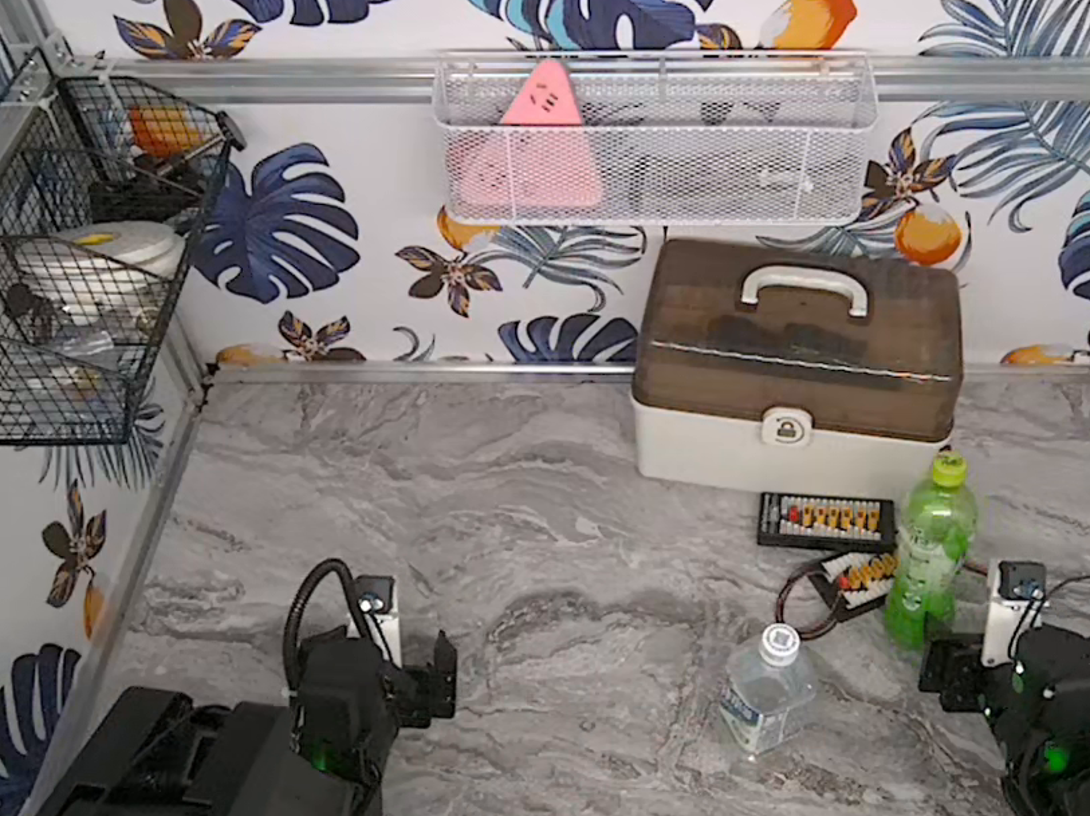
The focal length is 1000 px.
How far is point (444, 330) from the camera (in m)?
1.247
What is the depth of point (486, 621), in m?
1.021
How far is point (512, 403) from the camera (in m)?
1.210
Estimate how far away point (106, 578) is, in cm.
109.0
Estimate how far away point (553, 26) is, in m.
0.935
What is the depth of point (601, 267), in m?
1.166
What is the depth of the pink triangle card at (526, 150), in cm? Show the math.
Opposite edges: (520, 84), (533, 216)
Physical span ≈ 11.5 cm
Span in the image = √((533 − 520)² + (216 − 84)²) = 133 px
Distance from the camera = focal length × physical span / span in the image = 1000 × 11.5 / 133 = 86.5 cm
